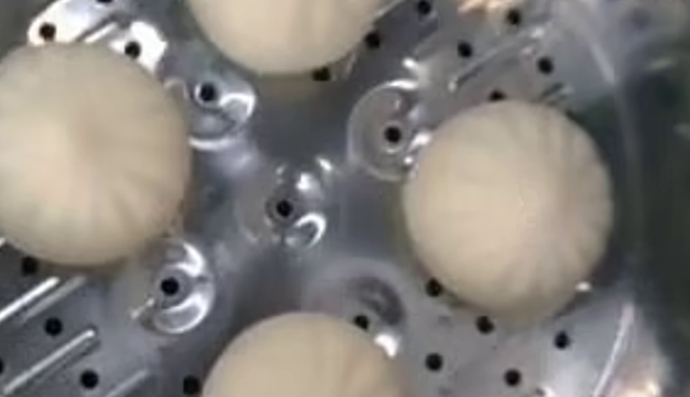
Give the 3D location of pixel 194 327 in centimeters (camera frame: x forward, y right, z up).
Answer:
(29.3, -5.6, -4.7)

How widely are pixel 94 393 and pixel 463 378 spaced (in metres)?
0.138

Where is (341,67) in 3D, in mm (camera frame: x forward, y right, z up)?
(320, -2, 49)

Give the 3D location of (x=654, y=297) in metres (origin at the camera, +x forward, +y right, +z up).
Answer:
(0.282, 0.107, -0.035)

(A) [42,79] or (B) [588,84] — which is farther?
(B) [588,84]

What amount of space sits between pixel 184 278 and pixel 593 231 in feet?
0.478

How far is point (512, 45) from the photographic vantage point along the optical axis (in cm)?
32.8

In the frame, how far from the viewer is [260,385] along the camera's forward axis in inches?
9.83

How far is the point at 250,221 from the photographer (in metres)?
0.304

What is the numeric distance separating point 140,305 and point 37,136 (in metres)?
0.073

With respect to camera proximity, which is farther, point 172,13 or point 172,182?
point 172,13

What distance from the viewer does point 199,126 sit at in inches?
12.10

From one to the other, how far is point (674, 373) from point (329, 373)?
0.369ft

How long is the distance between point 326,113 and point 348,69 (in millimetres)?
19

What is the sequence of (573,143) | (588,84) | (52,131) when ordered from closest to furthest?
(52,131) → (573,143) → (588,84)

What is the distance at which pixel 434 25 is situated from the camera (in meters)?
0.328

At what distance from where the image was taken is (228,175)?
12.03 inches

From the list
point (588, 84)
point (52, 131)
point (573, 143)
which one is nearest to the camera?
point (52, 131)

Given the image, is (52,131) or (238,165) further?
(238,165)

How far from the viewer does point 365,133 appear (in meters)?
0.316

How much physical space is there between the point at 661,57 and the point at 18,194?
21.9cm

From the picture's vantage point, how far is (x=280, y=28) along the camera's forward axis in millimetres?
282

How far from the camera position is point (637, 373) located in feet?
0.923
